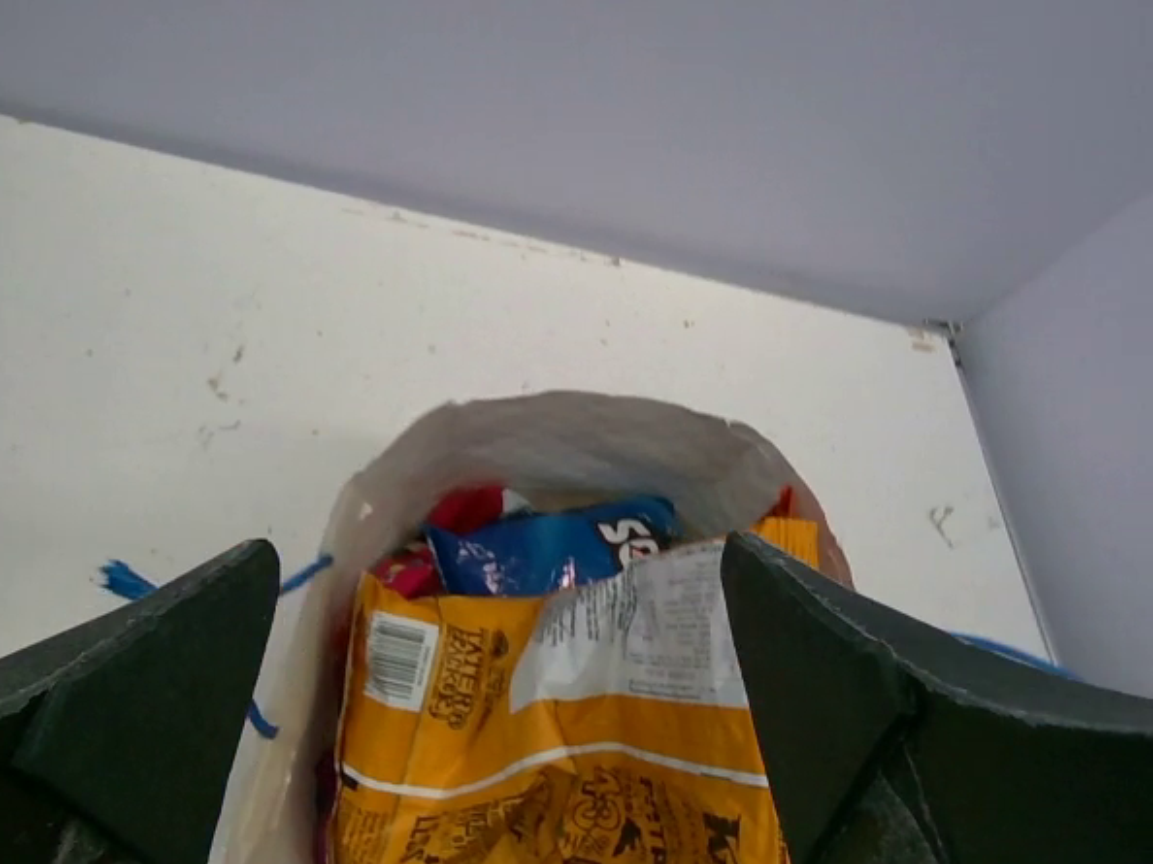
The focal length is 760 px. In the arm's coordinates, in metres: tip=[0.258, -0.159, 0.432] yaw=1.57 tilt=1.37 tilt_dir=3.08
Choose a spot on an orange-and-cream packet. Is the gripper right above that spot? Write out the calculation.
Orange-and-cream packet: pixel (560, 738)
Spot straight below the gripper: (362, 724)
Error right in the image ≈ 0.077 m
Error up in the image ≈ -0.009 m
Image right, in the arm's axes = (cos(yaw), sin(yaw)) = (cos(1.57), sin(1.57)) = (0.001, 1.000)
Image up, in the arm's axes = (-sin(yaw), cos(yaw)) = (-1.000, 0.001)
Move = error right * image right + error up * image up = 0.077 * (0.001, 1.000) + (-0.009) * (-1.000, 0.001) = (0.009, 0.077) m
Goal = tip + move = (0.258, -0.159) + (0.009, 0.077) = (0.267, -0.082) m
Distance to move = sqrt(0.009^2 + 0.077^2) = 0.078 m
Lined up (within 0.02 m)? 0.078 >= 0.02, so no
